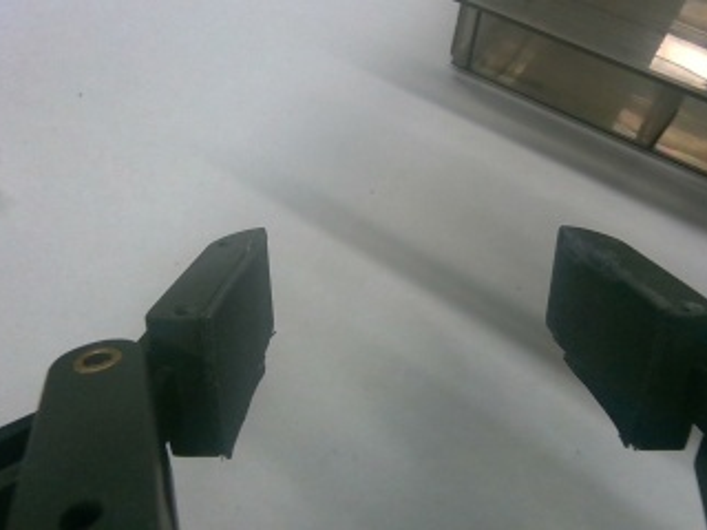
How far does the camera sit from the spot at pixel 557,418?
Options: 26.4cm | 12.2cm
12.2cm
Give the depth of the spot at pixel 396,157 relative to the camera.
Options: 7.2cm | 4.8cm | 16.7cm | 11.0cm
16.7cm
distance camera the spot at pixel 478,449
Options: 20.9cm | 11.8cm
11.8cm
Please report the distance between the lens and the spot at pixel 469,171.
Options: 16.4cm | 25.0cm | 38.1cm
16.4cm
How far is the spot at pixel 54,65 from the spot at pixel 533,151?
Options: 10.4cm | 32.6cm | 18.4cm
18.4cm
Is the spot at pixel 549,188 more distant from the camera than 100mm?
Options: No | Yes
Yes
